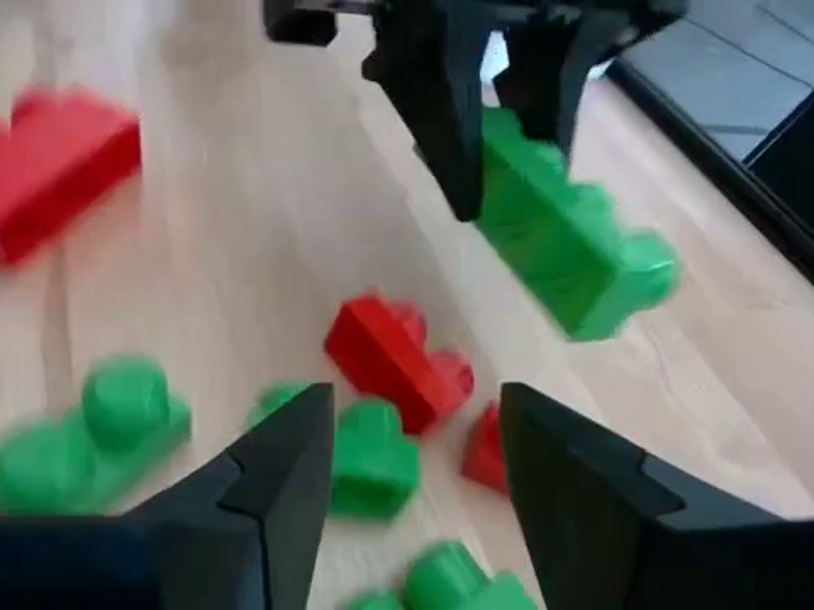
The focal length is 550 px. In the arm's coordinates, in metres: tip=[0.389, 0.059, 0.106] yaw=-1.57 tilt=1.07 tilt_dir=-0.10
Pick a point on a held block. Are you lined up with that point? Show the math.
Held block: at (565, 239)
Where the gripper would land, going straight down: (333, 569)
Offset right in the image ≈ 0.058 m
Offset up in the image ≈ 0.076 m
Image right, in the arm's axes = (cos(yaw), sin(yaw)) = (cos(-1.57), sin(-1.57)) = (0.001, -1.000)
Image up, in the arm's axes = (-sin(yaw), cos(yaw)) = (1.000, 0.001)
Move = offset right × image right + offset up × image up = 0.058 × (0.001, -1.000) + 0.076 × (1.000, 0.001) = (0.076, -0.058) m
Goal = tip + move = (0.389, 0.059) + (0.076, -0.058) = (0.465, 0.001) m
Length of the move = √(0.076² + (-0.058)²) = 0.096 m
Lined up (within 0.02 m)? 0.096 ≥ 0.02, so no
